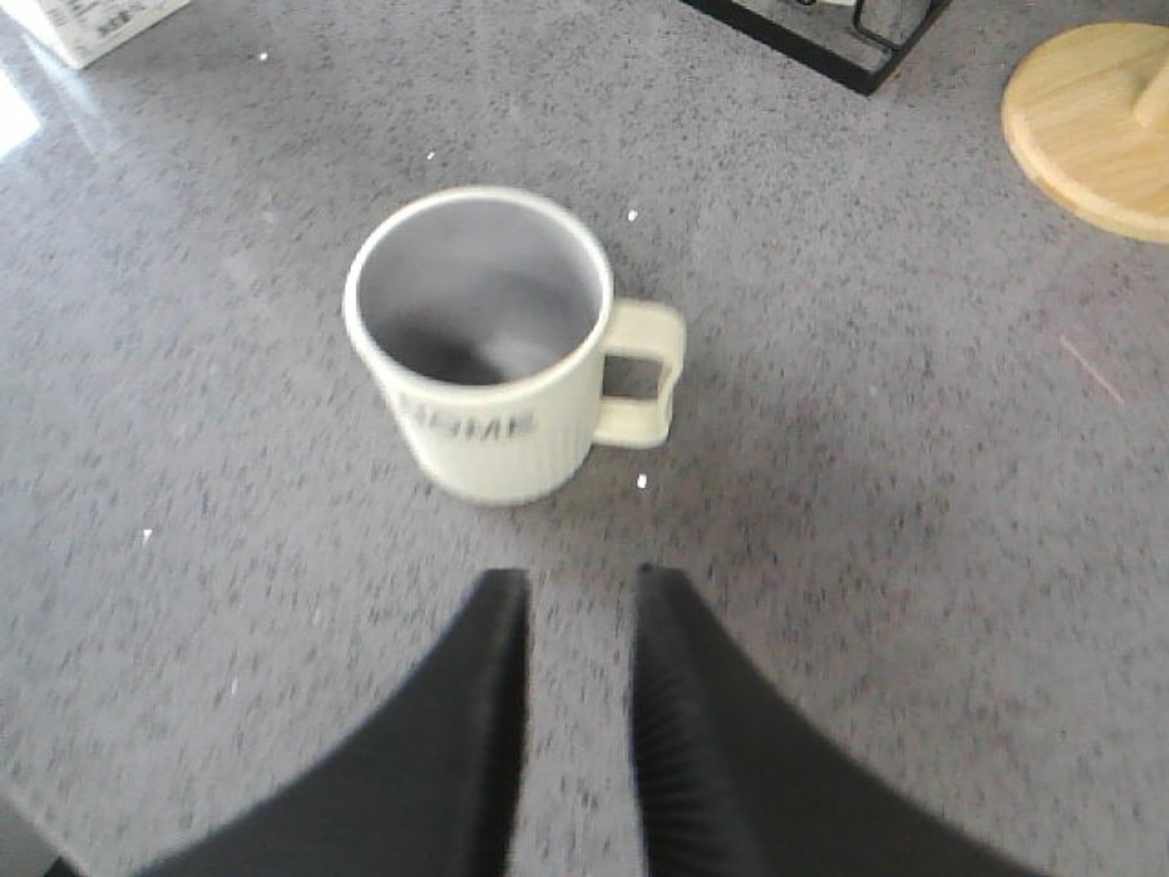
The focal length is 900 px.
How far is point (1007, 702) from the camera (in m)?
0.320
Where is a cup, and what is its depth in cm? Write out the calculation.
Position in the image: (484, 318)
Endpoints: (440, 191), (586, 455)
Size in pixels = sqrt((586 - 440)^2 + (455 - 191)^2) = 302 px
Physical size ≈ 11.2 cm
Distance from the camera = focal length * physical size / size in pixels = 900 * 11.2 / 302 = 33.4 cm
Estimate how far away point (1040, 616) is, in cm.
33.3
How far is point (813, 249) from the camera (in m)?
0.406
